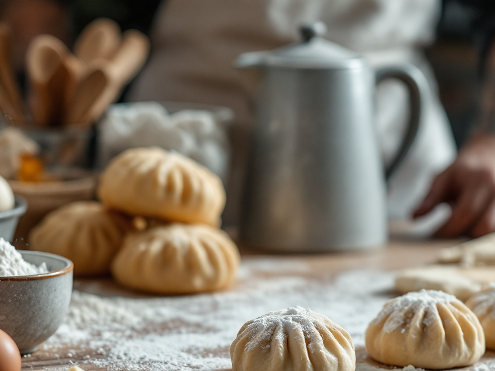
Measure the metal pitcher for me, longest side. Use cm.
21.8 centimeters
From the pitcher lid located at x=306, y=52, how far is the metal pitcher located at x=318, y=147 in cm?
9.1 centimeters
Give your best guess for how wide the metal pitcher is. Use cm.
14.7 centimeters
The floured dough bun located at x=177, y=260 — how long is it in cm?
10.8 centimeters
